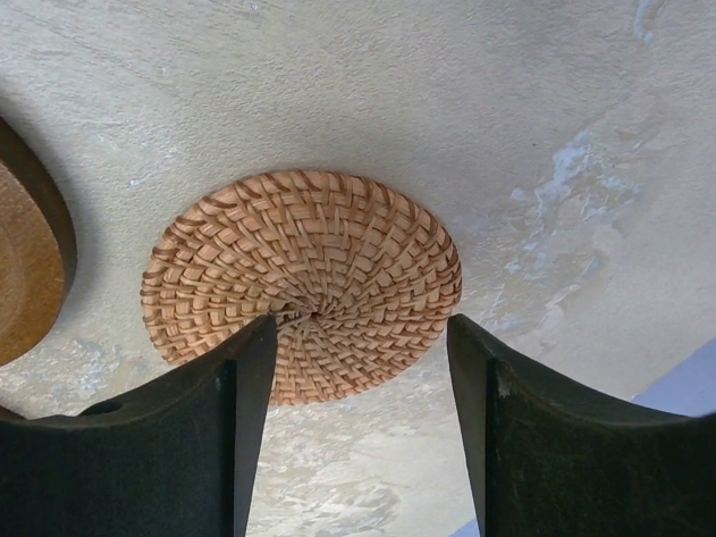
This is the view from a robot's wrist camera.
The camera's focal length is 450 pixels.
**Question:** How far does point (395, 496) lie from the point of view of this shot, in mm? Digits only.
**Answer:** 280

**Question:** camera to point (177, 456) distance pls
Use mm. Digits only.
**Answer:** 72

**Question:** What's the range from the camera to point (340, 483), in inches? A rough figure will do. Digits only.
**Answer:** 10

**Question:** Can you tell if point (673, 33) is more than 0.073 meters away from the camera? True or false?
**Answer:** True

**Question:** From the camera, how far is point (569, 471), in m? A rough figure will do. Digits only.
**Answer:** 0.06

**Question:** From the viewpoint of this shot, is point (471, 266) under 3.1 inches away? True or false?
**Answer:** False

